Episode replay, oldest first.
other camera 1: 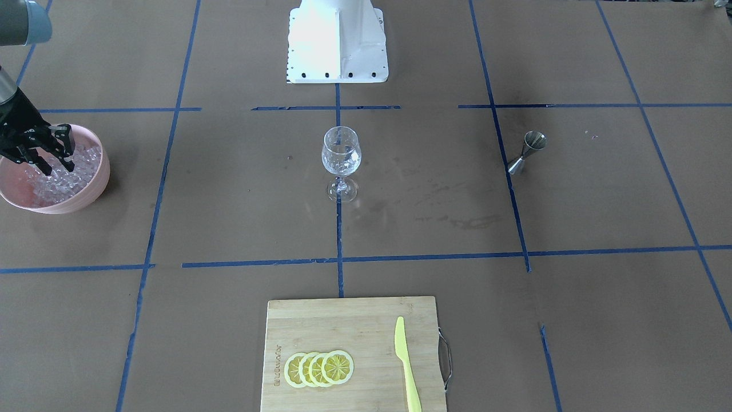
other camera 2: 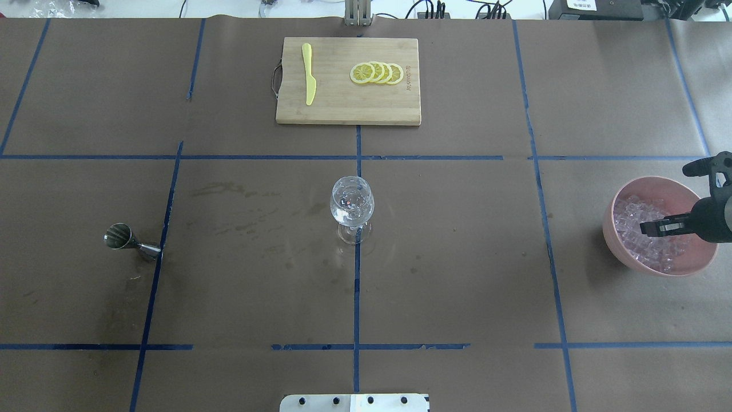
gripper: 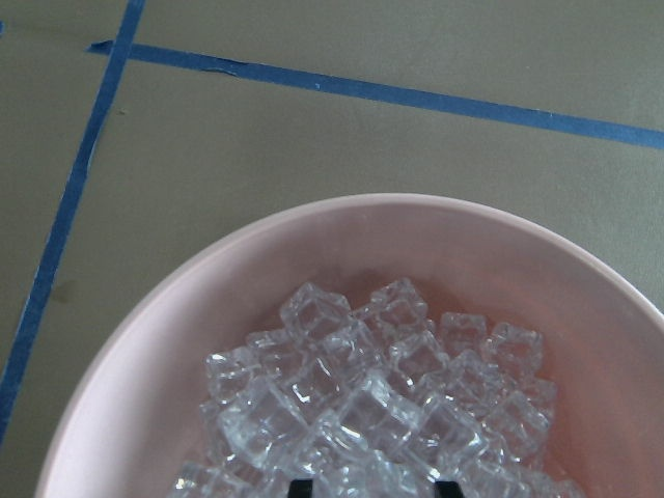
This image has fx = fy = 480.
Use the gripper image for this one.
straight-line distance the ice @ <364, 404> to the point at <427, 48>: 199 mm
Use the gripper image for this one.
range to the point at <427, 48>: 272 mm
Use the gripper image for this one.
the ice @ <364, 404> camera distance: 182 mm
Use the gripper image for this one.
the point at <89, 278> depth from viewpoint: 245 mm
